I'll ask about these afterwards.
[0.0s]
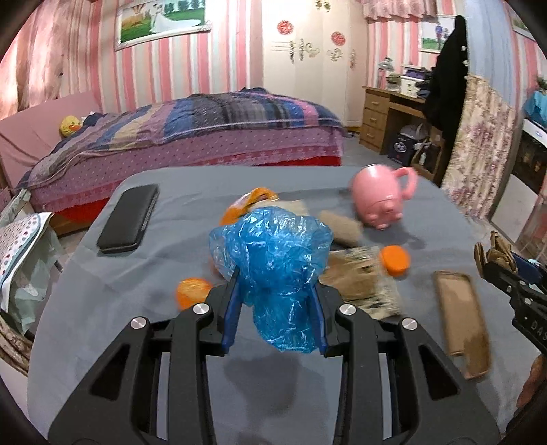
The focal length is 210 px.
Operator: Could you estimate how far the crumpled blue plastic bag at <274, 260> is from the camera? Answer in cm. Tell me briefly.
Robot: 9.8 cm.
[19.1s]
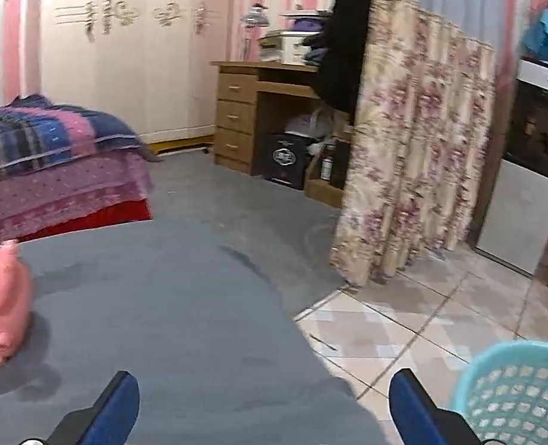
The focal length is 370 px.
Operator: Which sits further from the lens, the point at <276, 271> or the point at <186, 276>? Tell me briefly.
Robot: Farther: the point at <276, 271>
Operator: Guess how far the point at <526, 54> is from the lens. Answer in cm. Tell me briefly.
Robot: Around 141.9 cm.
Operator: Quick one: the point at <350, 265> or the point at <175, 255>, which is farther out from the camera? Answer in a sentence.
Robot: The point at <350, 265> sits farther back.
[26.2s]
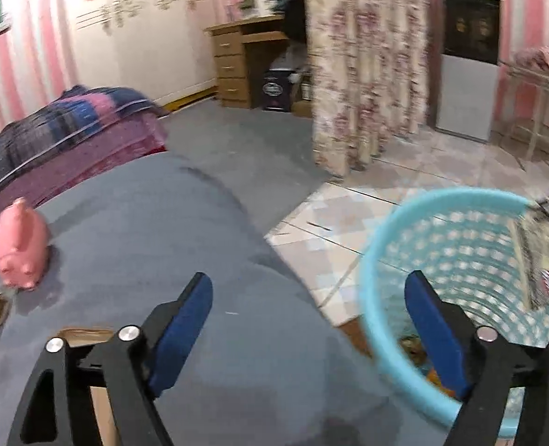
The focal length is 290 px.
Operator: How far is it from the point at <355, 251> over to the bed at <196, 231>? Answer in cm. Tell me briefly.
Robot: About 71.1 cm.
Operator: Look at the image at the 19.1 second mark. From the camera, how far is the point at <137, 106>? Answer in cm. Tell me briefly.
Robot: Around 253.0 cm.
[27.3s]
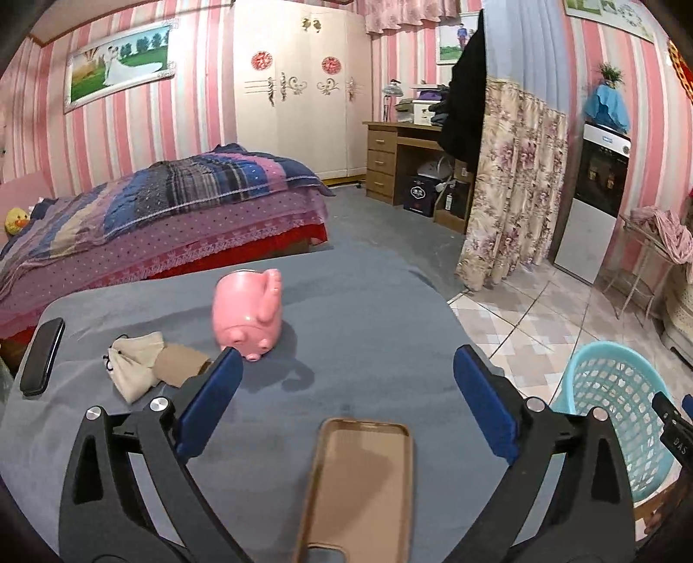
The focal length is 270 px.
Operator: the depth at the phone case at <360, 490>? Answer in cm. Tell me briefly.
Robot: About 15.2 cm from the camera.
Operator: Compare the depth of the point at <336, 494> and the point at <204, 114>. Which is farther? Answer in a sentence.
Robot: It's the point at <204, 114>.
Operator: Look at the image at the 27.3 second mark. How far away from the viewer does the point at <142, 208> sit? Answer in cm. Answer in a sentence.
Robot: The point at <142, 208> sits about 82.7 cm away.
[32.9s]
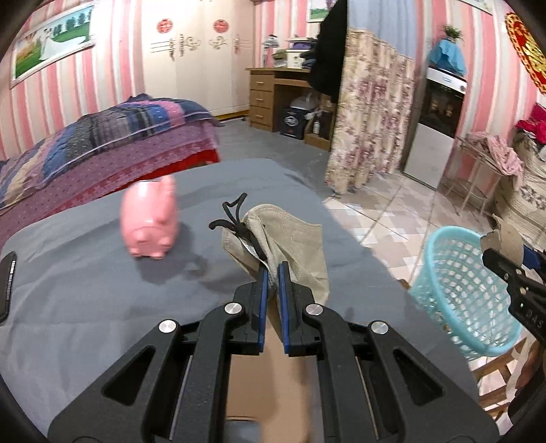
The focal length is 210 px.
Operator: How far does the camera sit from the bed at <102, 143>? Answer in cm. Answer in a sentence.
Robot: It's about 72.1 cm away.
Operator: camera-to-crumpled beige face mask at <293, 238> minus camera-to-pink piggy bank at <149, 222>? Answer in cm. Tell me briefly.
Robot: Roughly -5.1 cm.
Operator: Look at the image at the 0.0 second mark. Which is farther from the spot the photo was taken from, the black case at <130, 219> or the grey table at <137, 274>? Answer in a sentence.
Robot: My answer is the black case.
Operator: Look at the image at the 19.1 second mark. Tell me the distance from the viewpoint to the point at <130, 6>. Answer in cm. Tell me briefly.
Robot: 218.1 cm or so.
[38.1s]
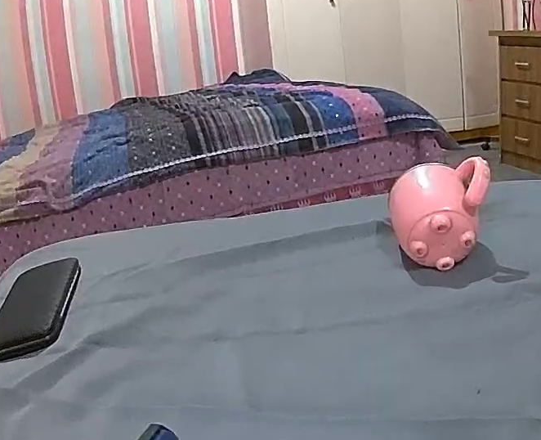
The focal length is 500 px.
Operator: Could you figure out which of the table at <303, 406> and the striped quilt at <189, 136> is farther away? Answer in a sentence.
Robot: The striped quilt is further away.
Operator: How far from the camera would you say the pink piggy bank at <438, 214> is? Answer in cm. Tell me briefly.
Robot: 39.1 cm from the camera.
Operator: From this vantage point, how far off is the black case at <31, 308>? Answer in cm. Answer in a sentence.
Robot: I'd estimate 44.2 cm.
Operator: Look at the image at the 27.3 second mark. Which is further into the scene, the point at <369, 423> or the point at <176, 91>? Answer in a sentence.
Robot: The more distant is the point at <176, 91>.
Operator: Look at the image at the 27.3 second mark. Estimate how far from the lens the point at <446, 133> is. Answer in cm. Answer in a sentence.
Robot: The camera is 148.2 cm from the point at <446, 133>.
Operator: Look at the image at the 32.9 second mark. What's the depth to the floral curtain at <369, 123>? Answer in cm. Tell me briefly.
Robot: Around 96.8 cm.
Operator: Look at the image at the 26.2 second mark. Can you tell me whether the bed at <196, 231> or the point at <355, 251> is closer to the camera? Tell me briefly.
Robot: The bed at <196, 231>.
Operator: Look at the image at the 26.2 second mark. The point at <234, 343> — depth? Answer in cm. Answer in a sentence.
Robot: That's 17.9 cm.
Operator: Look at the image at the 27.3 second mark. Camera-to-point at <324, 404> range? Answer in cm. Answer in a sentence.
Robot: It's about 21.8 cm away.
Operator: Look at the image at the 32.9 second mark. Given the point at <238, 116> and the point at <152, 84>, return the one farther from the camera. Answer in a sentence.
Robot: The point at <238, 116> is farther.
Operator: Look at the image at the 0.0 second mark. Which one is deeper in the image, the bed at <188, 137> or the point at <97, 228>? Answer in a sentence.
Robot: I'd go with the bed at <188, 137>.
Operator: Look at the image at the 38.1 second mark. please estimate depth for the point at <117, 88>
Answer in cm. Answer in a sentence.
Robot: The depth is 300.1 cm.
